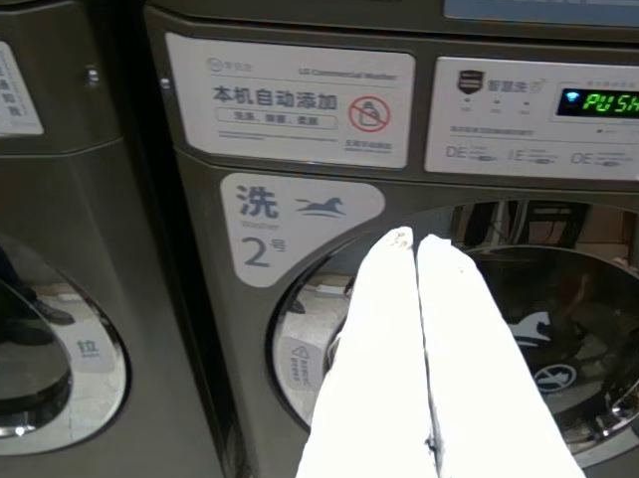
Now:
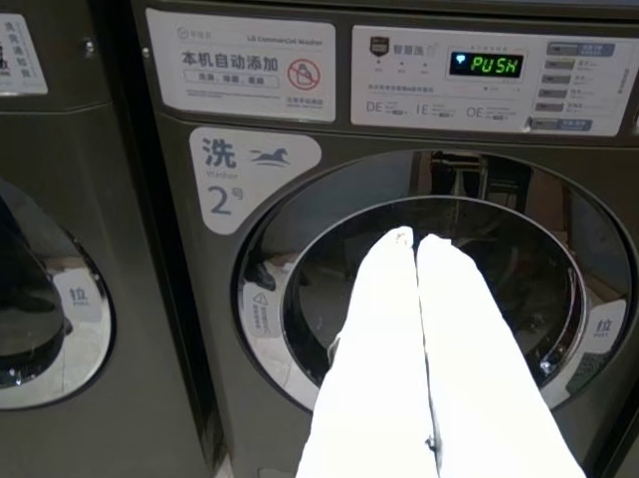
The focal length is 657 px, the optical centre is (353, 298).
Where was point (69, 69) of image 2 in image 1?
[69, 105]
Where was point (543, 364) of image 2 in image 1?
[614, 408]
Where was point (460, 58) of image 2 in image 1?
[572, 95]
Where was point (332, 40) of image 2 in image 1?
[410, 74]
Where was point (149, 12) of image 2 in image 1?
[171, 38]
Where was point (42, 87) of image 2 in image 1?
[35, 127]
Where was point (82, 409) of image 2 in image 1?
[94, 453]
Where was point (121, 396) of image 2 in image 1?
[138, 440]
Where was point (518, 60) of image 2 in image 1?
out of view
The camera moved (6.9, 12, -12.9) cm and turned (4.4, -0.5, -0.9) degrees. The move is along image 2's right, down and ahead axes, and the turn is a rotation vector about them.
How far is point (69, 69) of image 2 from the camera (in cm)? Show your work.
Match in image 1: (69, 105)
Lens distortion: small
Corrected for the turn = (69, 105) rotated by (-4.4, 0.5, 0.9) degrees = (84, 155)
Shift in y = 155 - 69 = 86 px
Pixels from centre = 155 - 298 = -143 px
Depth = (focal length * move down - pixels from centre * move ahead) / shift = (657 * 12 - (-143) * (-12.9)) / 86 = (7884 - 1844.7) / 86 = 6039.3 / 86 = 70.2 cm
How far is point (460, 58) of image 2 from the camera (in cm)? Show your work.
Match in image 1: (572, 95)
Lens distortion: small
Corrected for the turn = (572, 95) rotated by (-4.4, 0.5, 0.9) degrees = (577, 152)
Shift in x = 577 - 460 = 117 px
Pixels from centre = 577 - 353 = 224 px
Depth = (focal length * move right - pixels from centre * move ahead) / shift = (657 * 6.9 - 224 * (-12.9)) / 117 = (4533.3 - (-2889.6)) / 117 = 7422.9 / 117 = 63.4 cm
